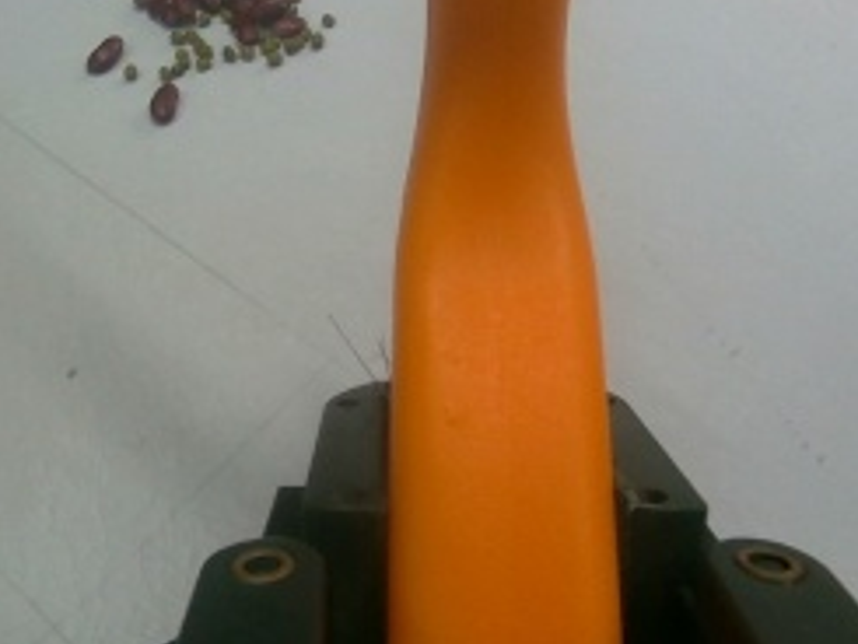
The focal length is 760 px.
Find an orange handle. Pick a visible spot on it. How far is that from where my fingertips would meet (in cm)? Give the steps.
Where the fingertips would meet: at (461, 460), depth ≈ 11.2 cm
Orange handle: at (502, 582), depth ≈ 7.4 cm
Forward = object depth - fingertip depth = 7.4 - 11.2 = -3.8 cm
Right of the fingertips ≈ 0.1 cm
Down from the fingertips ≈ 0.9 cm
Distance = √(forward² + right² + down²) = √((-3.8)² + 0.1² + 0.9²) = 3.9 cm
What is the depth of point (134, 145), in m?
0.24
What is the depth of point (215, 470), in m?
0.19
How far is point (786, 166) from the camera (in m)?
0.24
